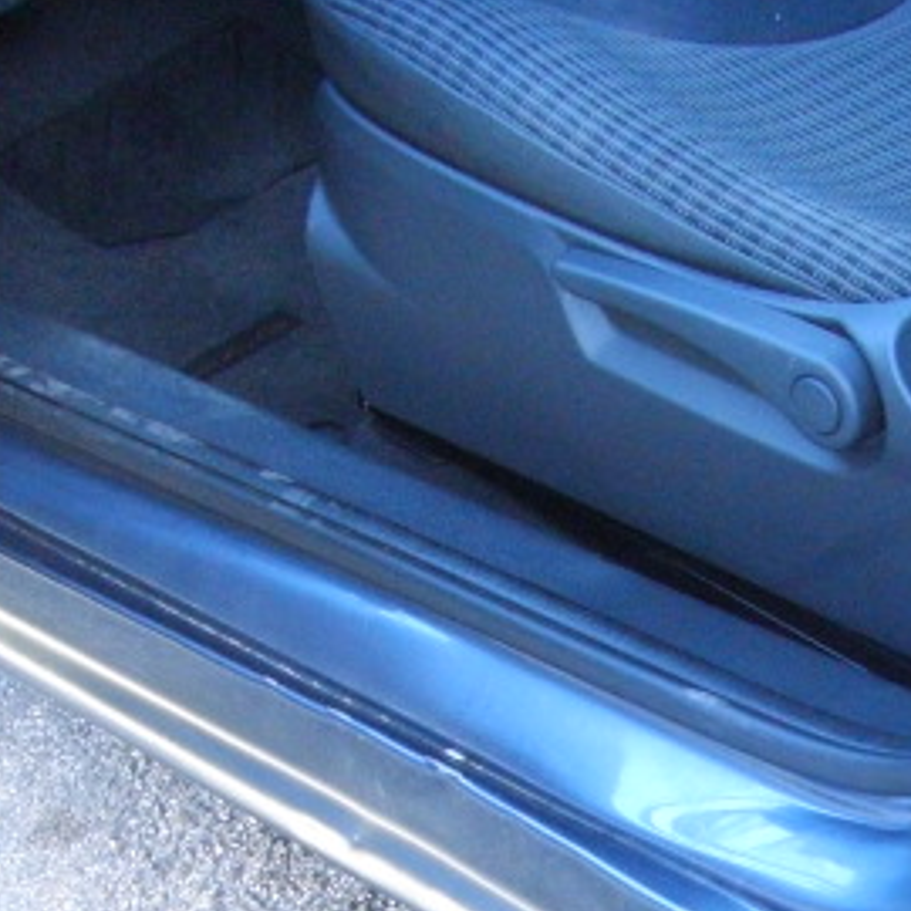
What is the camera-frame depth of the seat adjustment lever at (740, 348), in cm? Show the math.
Opposite edges: (573, 251), (879, 428)
Real span across the line of sight ≈ 16.7 cm
Span in the image = √((879 - 573)² + (428 - 251)²) = 354 px
Focal length ≈ 2370 px
Depth = focal length × real span / span in the image = 2370 × 16.7 / 354 = 111.8 cm
